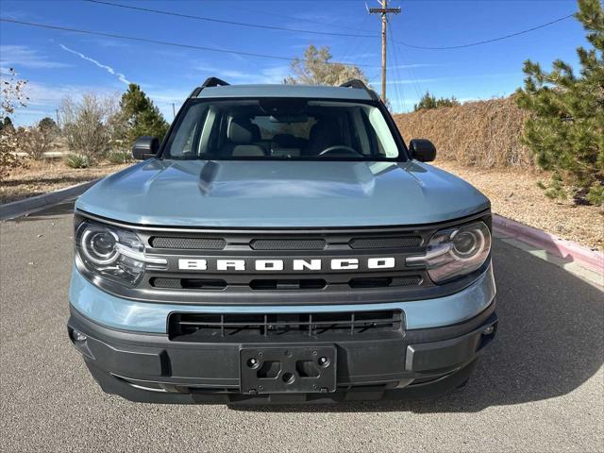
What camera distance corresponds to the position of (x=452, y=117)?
1920 centimetres

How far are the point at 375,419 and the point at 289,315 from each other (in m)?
0.96

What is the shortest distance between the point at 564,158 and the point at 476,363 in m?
5.91

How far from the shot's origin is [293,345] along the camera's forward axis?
6.05 ft

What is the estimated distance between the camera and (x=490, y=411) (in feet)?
8.32

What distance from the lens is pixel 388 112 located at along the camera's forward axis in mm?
3543

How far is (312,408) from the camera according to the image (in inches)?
99.7

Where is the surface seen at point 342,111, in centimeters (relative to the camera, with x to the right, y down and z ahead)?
(31, -89, 361)

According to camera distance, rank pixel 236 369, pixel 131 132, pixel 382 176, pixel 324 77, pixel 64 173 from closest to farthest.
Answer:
pixel 236 369 → pixel 382 176 → pixel 64 173 → pixel 131 132 → pixel 324 77

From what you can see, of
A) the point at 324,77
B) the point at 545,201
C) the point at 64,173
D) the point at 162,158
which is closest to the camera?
the point at 162,158

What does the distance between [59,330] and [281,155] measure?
7.07ft

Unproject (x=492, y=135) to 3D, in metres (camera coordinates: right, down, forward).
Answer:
(6.53, -3.13, 15.93)

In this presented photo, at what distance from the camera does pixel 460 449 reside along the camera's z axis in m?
2.24

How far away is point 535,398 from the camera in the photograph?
105 inches

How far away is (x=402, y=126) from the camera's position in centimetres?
2627

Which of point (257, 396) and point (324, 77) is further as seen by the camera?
point (324, 77)

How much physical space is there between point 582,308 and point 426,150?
2030 millimetres

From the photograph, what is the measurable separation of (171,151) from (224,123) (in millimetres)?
549

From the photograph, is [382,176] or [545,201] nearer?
[382,176]

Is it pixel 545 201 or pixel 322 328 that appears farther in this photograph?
pixel 545 201

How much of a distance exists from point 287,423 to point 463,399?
3.35 ft

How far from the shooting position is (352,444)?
2.27 meters

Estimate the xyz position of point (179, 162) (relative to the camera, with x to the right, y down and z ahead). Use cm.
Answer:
(-75, -39, 286)
